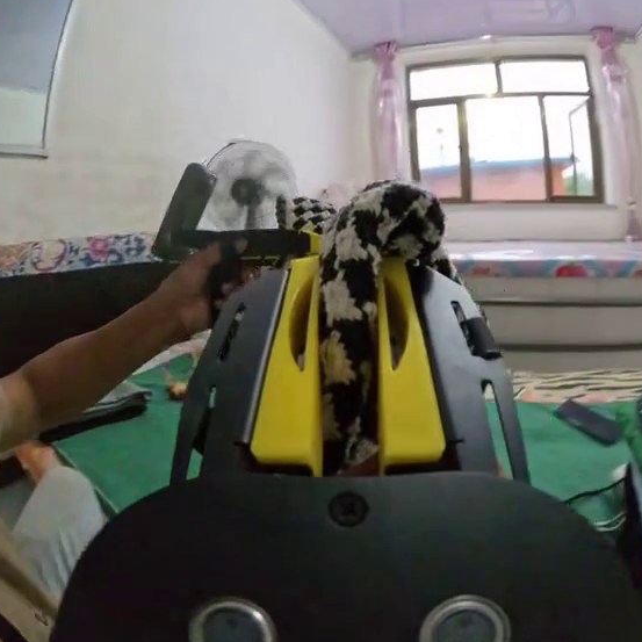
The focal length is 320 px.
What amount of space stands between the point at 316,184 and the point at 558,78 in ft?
11.320

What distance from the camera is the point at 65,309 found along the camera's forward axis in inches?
46.80

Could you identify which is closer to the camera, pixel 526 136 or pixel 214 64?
pixel 214 64

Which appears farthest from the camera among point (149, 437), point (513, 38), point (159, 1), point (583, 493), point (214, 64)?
point (513, 38)

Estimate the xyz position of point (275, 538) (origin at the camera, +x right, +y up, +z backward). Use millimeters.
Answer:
(-8, -37, -49)

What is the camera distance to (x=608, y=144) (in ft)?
8.291

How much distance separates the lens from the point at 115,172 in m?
1.394

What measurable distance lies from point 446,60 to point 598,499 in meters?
4.676

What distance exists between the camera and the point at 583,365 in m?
1.378

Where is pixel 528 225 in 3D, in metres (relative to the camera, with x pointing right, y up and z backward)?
(2.408, 1.032, -3.154)

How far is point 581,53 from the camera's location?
2.265 m

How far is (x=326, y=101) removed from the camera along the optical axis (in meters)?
3.097

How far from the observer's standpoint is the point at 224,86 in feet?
6.267

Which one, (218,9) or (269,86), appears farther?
(269,86)

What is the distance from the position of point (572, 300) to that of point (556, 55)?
12.287 ft

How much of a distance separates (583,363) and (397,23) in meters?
4.132

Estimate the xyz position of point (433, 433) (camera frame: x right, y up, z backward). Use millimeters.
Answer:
(24, -25, -66)

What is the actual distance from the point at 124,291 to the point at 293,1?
132.62 inches

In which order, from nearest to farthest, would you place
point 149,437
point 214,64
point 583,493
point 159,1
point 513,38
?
point 583,493 < point 149,437 < point 159,1 < point 214,64 < point 513,38

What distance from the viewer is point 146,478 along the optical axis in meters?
0.722

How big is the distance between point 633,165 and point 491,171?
1837 millimetres

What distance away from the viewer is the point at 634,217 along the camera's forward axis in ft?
8.238
